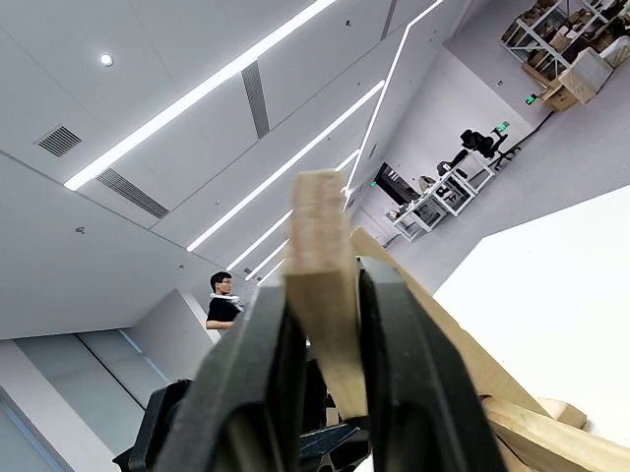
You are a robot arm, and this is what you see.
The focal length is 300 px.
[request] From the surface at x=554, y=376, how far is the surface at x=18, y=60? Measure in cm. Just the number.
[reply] 220.2
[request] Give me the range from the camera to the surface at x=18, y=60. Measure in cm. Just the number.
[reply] 133.9
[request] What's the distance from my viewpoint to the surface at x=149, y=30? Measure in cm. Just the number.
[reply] 164.7
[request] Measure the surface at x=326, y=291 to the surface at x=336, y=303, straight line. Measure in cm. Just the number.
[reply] 0.4
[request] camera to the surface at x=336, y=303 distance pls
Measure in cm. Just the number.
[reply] 7.1
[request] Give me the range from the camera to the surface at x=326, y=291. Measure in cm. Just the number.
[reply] 6.9
